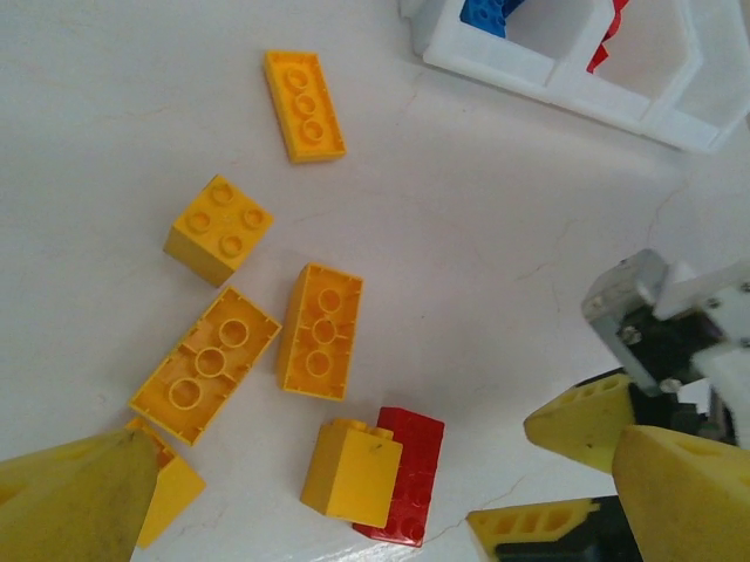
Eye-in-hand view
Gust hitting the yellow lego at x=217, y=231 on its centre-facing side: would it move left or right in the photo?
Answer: left
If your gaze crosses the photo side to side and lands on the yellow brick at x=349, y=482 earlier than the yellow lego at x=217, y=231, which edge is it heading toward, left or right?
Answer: left
